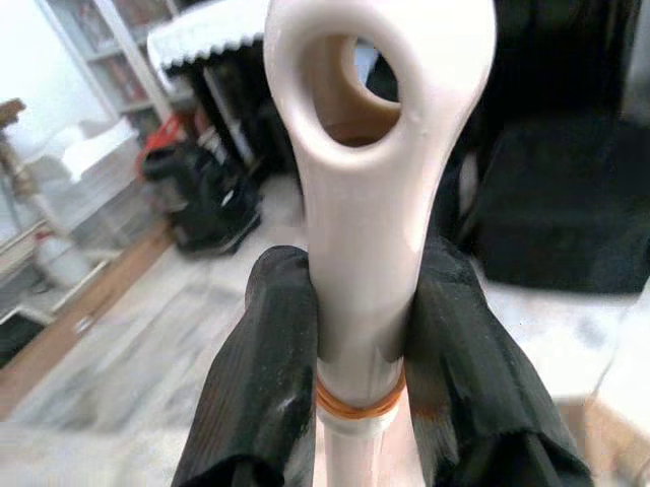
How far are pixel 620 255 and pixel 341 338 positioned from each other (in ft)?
3.05

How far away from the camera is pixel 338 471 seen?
4.93 inches

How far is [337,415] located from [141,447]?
102.5 cm

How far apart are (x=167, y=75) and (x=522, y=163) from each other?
1.10 meters

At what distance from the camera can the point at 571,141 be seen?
983 millimetres

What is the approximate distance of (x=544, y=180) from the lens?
0.91m

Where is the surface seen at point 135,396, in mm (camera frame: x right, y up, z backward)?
(-487, -397, -1054)

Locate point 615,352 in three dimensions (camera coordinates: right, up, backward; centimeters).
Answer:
(56.2, -21.7, -80.0)

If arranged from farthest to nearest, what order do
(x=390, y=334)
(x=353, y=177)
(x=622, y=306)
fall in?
1. (x=622, y=306)
2. (x=390, y=334)
3. (x=353, y=177)

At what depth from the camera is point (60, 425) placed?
3.426 feet

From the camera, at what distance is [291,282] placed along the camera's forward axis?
0.239 feet

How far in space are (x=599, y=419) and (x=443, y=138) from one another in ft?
2.56

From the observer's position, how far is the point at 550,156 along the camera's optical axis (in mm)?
963

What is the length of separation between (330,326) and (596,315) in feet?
3.19

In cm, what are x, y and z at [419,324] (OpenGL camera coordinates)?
(1.6, -1.5, -7.2)

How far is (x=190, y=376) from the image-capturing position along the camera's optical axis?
105.0cm

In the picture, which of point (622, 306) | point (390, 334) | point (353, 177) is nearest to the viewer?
point (353, 177)

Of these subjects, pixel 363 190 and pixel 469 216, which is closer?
pixel 363 190

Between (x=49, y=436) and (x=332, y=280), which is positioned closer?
(x=332, y=280)

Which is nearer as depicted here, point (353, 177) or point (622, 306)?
point (353, 177)

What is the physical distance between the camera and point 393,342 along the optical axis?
83mm

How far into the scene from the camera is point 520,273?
0.92 meters

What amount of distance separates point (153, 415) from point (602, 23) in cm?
144.9
